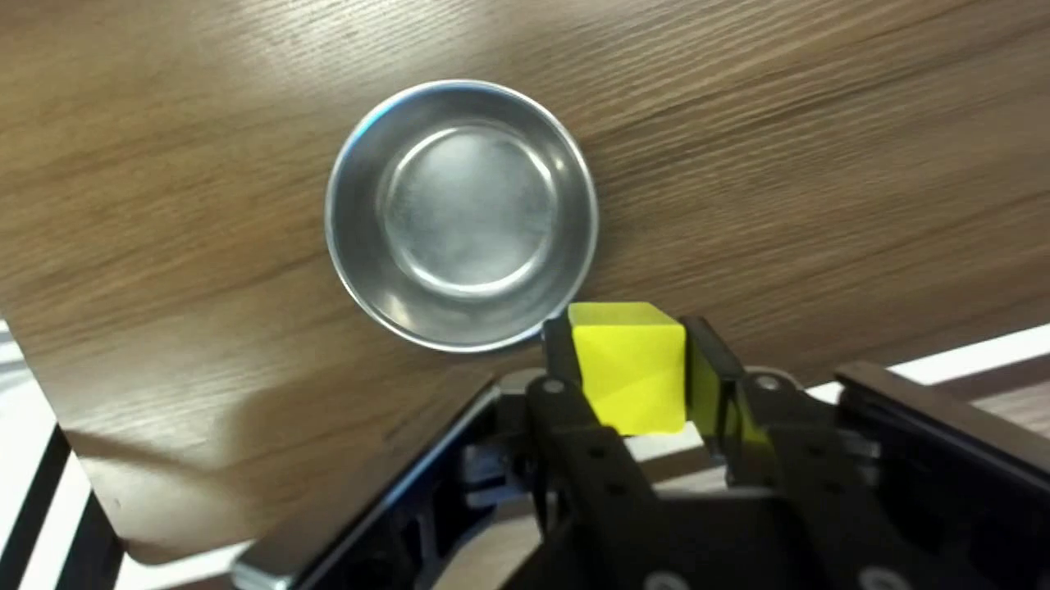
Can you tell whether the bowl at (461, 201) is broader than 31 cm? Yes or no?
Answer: no
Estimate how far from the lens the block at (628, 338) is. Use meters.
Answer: 0.161
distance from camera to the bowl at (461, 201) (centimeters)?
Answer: 30.3
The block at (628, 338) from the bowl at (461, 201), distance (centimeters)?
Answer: 16.6
